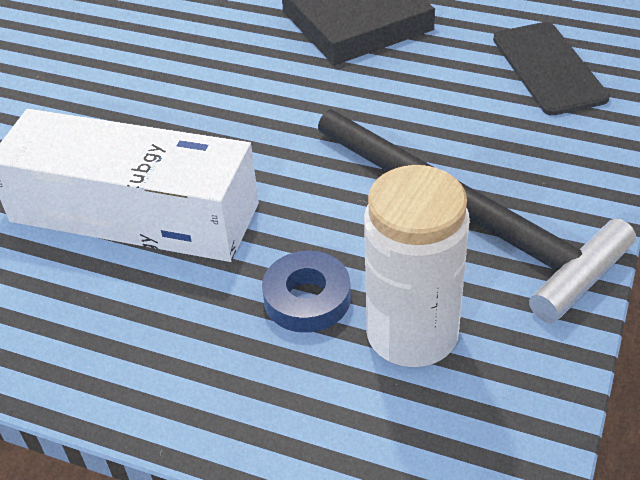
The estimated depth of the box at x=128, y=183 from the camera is 764 mm.
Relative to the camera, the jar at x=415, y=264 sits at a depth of 625 mm.
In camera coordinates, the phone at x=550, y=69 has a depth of 947 mm.
